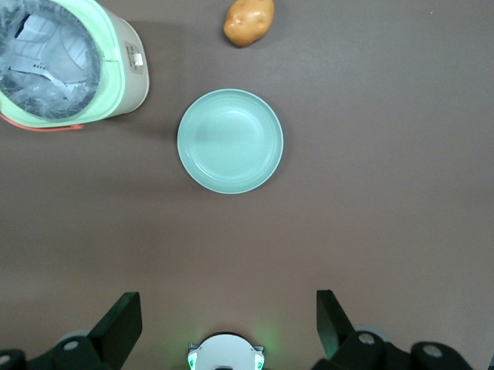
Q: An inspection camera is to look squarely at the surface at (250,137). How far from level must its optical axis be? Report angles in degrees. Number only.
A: 88
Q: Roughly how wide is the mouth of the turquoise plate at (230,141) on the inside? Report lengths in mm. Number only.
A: 182
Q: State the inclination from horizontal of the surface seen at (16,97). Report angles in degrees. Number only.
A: 4
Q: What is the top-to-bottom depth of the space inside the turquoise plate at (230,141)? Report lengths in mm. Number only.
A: 14
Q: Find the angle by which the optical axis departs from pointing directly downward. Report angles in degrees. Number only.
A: 17
